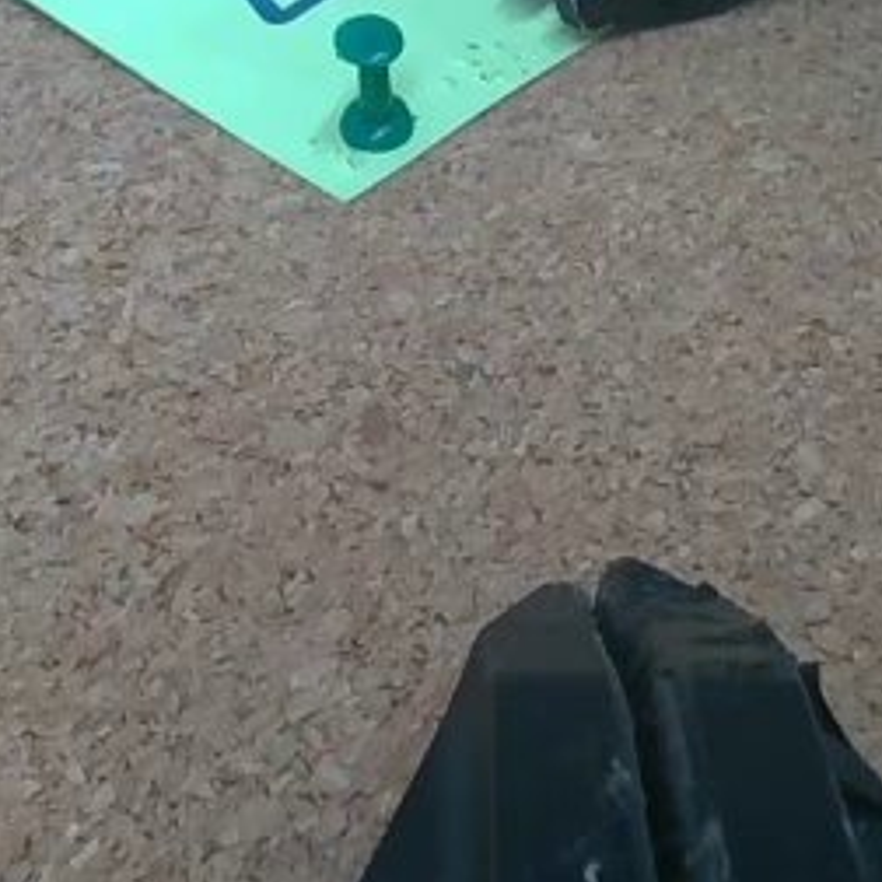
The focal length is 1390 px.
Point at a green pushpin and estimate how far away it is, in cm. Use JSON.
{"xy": [376, 124], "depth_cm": 14.5}
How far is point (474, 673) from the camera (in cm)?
8.6
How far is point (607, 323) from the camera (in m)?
0.129
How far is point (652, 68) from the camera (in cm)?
15.3
